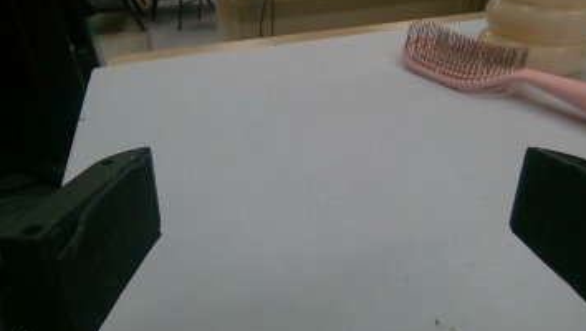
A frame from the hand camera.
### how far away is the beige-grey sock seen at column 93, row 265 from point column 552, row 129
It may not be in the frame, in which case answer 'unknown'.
unknown

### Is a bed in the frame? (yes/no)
no

### Do you have the hairbrush in sight? (yes/no)
yes

